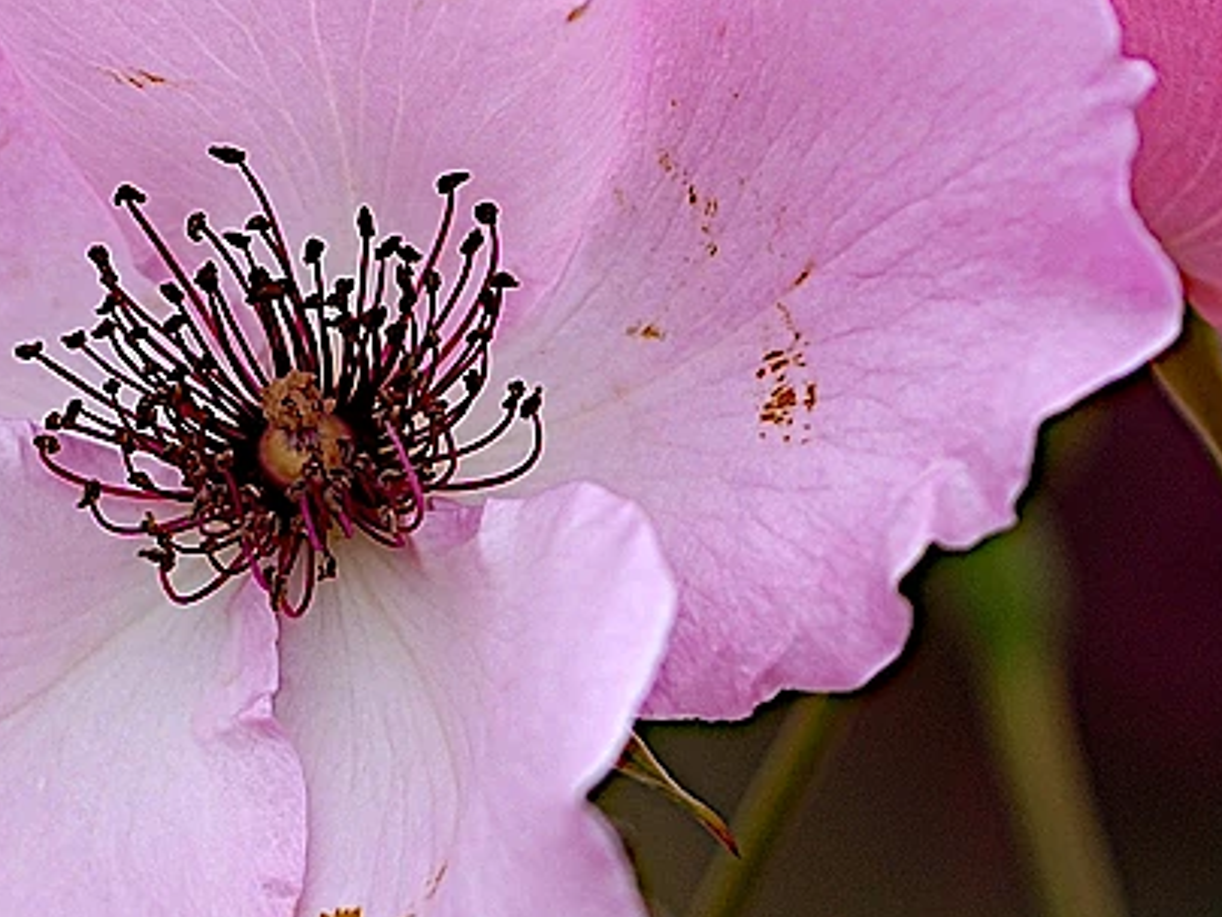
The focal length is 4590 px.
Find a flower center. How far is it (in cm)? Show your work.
Pixel: (282, 391)
Endpoints: (40, 452), (494, 331)
Span in the image = √((494 − 40)² + (452 − 331)²) = 470 px
Physical span ≈ 2.3 cm
Depth = focal length × physical span ÷ span in the image = 4590 × 2.3 ÷ 470 = 22.5 cm
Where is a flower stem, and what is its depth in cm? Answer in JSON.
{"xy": [1078, 906], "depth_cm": 29.3}
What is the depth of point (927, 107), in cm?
19.5
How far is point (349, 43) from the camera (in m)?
0.211
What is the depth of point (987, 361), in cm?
19.3
